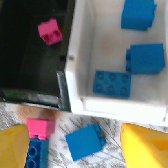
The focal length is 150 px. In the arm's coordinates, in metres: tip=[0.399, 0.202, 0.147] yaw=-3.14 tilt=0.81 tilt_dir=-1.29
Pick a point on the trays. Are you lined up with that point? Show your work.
Trays: at (76, 38)
Spot straight below the gripper: (97, 129)
Error right in the image: about -0.010 m
Error up in the image: about 0.096 m
Image right, in the arm's axes = (cos(yaw), sin(yaw)) = (cos(-3.14), sin(-3.14)) = (-1.000, -0.002)
Image up, in the arm's axes = (-sin(yaw), cos(yaw)) = (0.002, -1.000)
Move = error right * image right + error up * image up = -0.010 * (-1.000, -0.002) + 0.096 * (0.002, -1.000) = (0.010, -0.096) m
Target = tip + move = (0.399, 0.202) + (0.010, -0.096) = (0.409, 0.106) m
Distance to move = sqrt(0.010^2 + (-0.096)^2) = 0.097 m
Lined up (within 0.02 m)? 0.097 >= 0.02, so no
